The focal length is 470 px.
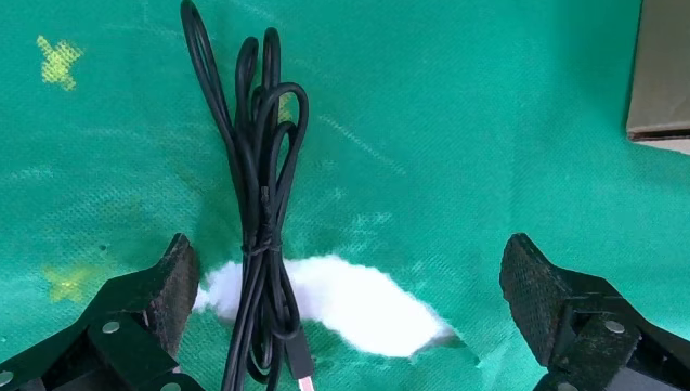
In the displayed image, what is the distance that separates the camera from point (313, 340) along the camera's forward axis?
171mm

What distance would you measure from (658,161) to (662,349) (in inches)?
5.73

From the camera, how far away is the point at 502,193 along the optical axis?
192 millimetres

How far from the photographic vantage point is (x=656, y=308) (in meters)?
0.22

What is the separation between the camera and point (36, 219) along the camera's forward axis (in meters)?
0.14

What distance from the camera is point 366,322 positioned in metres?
0.18

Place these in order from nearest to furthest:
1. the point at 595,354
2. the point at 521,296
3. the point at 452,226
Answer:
the point at 595,354
the point at 521,296
the point at 452,226

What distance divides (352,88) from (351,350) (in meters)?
0.10

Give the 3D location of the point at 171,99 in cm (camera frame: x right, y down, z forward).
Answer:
(-5.7, -3.2, 15.4)

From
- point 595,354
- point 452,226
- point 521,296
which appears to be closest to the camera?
point 595,354

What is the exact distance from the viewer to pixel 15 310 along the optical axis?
14.2cm

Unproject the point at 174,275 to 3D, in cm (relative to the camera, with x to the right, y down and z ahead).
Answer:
(-4.6, 2.2, 12.4)

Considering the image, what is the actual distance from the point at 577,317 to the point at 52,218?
0.15m

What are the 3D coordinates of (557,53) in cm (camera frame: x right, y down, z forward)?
(8.5, -5.7, 19.7)

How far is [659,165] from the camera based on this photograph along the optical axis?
215 millimetres

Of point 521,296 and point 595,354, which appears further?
point 521,296

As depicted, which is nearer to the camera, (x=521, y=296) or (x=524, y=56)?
(x=521, y=296)

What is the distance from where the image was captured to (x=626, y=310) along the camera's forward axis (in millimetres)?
109

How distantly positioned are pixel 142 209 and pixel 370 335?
9.4 cm

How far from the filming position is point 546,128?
0.648ft

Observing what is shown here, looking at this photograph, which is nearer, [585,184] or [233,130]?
[233,130]

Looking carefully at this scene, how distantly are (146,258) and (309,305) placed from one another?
0.06m

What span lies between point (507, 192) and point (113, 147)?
147 millimetres
